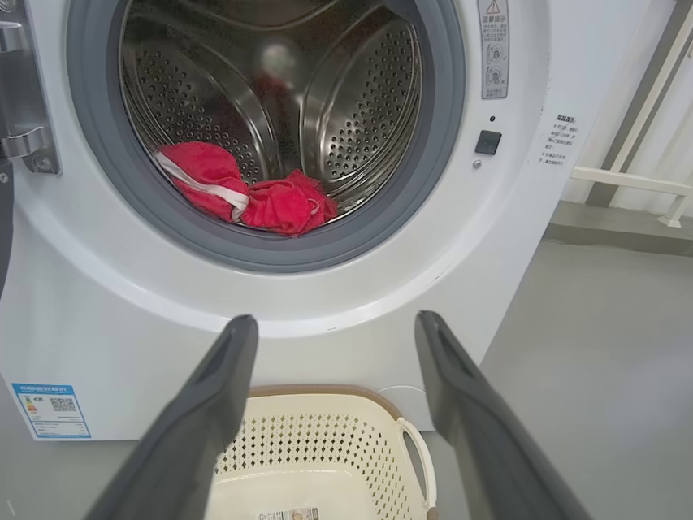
| the surface at [296, 205] to the surface at [598, 70] dist | 33.1 cm. |
| the surface at [114, 380] distance from lens | 47.1 cm. |
| the surface at [230, 107] camera range | 69.1 cm. |
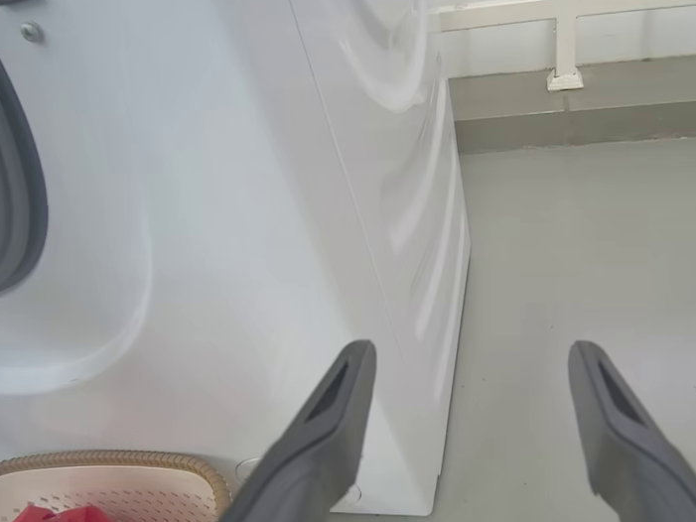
| the surface at [562, 514] to the surface at [24, 206] dist | 48.4 cm. |
| the surface at [120, 263] distance from lens | 33.0 cm. |
| the surface at [24, 206] camera range | 31.9 cm. |
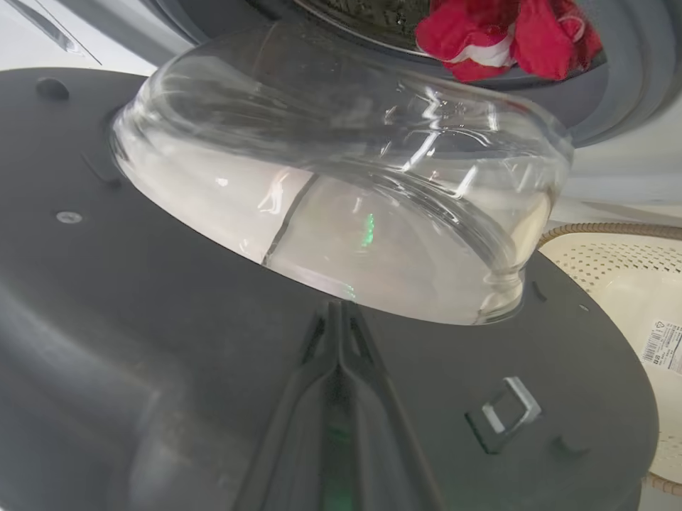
| the surface at [617, 272] to the surface at [634, 118] dist | 23.2 cm. |
| the surface at [645, 347] distance from lens | 43.6 cm. |
| the surface at [617, 272] camera range | 42.6 cm. |
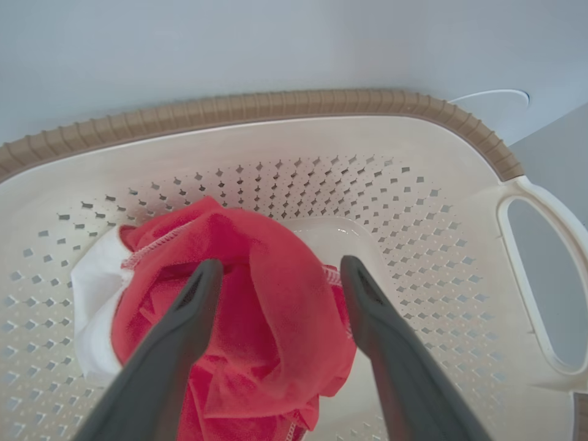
| the surface at [350, 236] to the surface at [489, 354] dist | 12.8 cm. |
| the surface at [364, 79] distance from lens | 18.1 cm. |
| the surface at [489, 354] camera range | 15.9 cm. |
